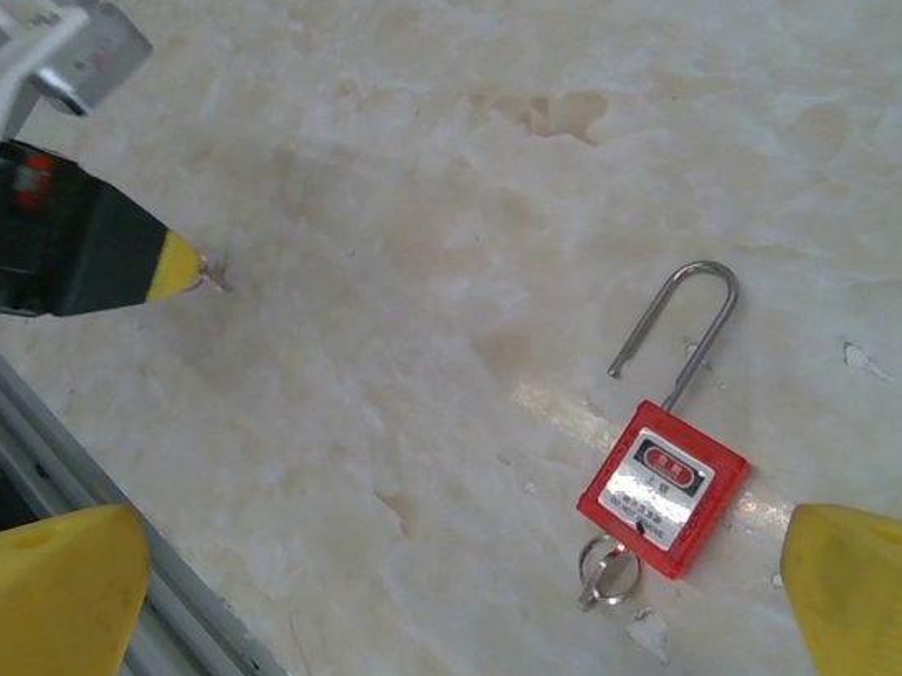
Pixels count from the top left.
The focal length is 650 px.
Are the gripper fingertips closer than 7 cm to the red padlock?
no
